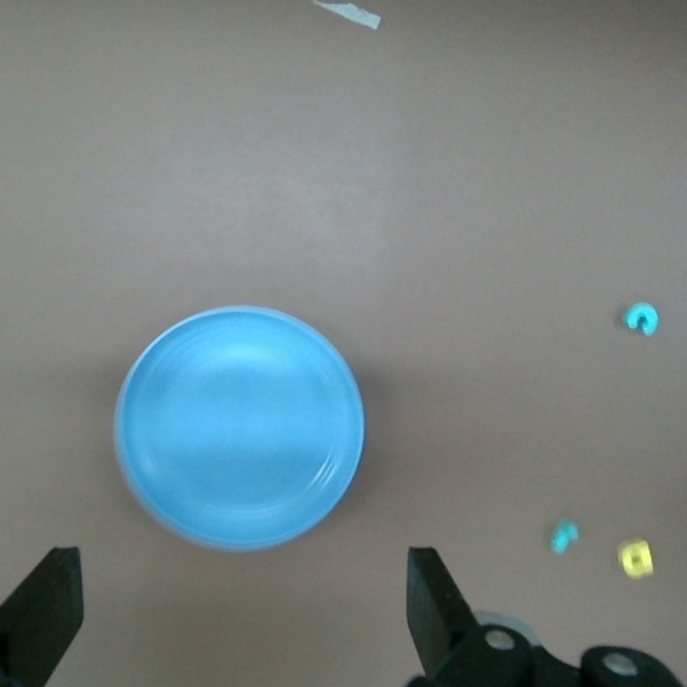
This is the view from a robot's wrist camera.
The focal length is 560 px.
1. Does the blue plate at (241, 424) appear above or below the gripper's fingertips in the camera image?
above
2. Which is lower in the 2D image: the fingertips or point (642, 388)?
the fingertips
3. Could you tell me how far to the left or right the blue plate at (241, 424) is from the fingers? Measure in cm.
2.3 centimeters to the left
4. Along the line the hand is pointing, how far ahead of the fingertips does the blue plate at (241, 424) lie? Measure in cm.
29.6 centimeters
